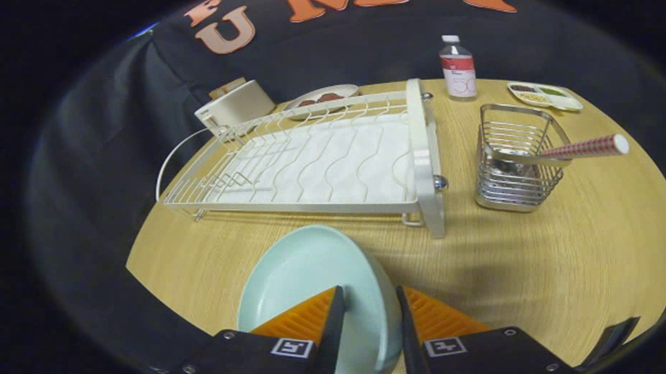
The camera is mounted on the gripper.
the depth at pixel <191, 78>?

About 0.773 meters.

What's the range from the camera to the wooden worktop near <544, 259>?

About 0.146 meters.

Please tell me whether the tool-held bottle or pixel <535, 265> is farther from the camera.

Not in frame.

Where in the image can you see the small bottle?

<458, 70>

